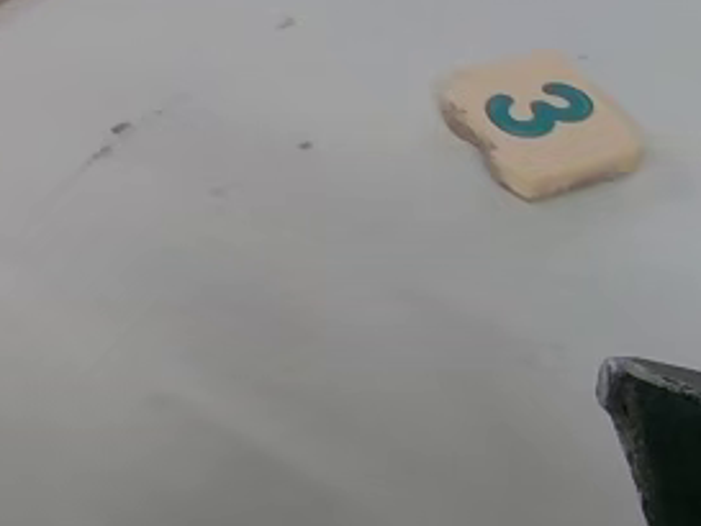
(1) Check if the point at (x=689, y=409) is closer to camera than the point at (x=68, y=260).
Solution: yes
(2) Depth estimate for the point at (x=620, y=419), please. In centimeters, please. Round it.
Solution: 11
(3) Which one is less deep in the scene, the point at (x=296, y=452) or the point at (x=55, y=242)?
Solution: point at (x=296, y=452)
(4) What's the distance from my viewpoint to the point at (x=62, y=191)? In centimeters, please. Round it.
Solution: 20
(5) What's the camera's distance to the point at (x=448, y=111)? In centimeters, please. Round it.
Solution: 21
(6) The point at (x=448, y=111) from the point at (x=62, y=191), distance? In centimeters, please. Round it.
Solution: 8
